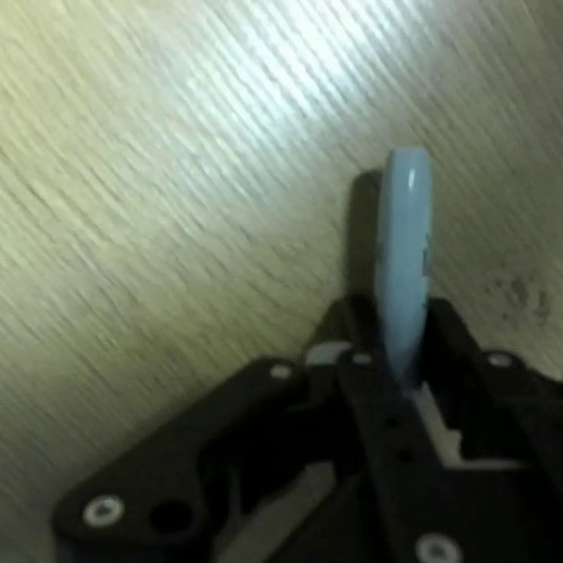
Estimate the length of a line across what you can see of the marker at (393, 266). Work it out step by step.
Actual size ≈ 1.4 cm
Edges: (374, 266), (427, 268)
Size in the image = √((427 - 374)² + (268 - 266)²) = 53 px
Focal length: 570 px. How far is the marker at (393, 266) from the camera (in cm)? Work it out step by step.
Depth = focal length × actual size / size in the image = 570 × 1.4 / 53 = 15.1 cm
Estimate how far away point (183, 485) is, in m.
0.089
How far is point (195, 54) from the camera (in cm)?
16.1
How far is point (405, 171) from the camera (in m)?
0.151
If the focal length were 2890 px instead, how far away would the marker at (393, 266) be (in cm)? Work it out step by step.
Depth = focal length × actual size / size in the image = 2890 × 1.4 / 53 = 76.3 cm
